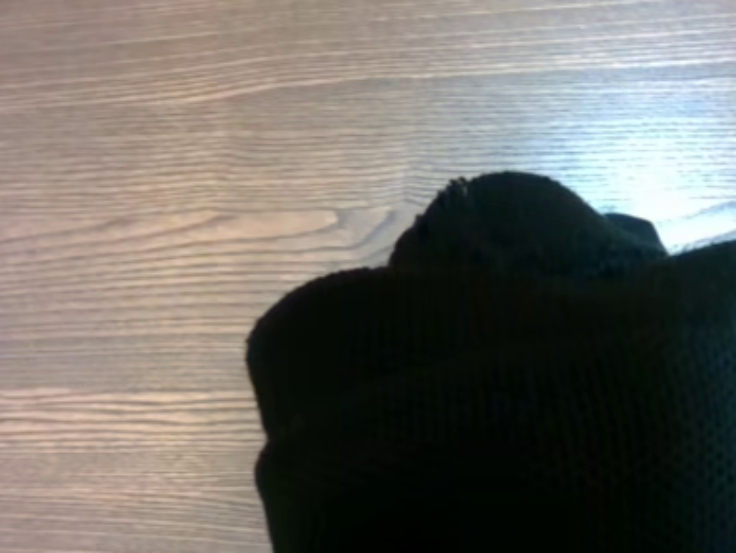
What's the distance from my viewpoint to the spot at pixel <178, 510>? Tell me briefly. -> About 44.6 centimetres.
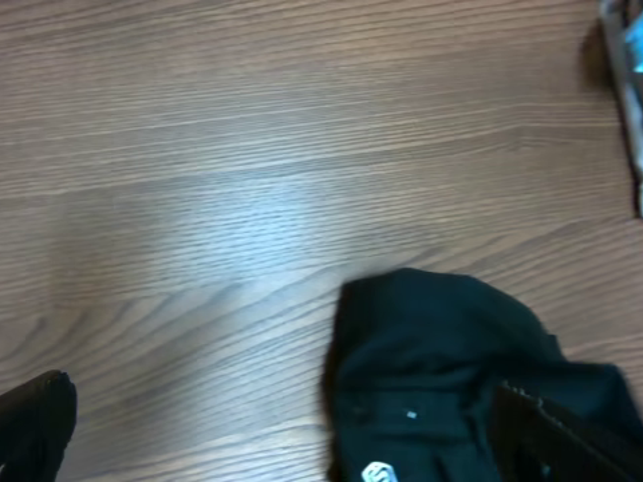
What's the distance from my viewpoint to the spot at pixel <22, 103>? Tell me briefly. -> About 30.9 centimetres.
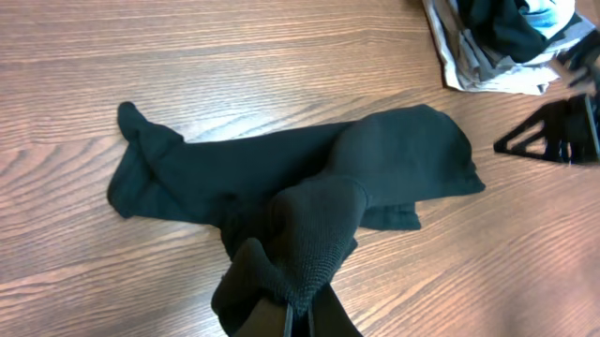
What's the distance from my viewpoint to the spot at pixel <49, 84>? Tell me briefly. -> About 31.4 centimetres.
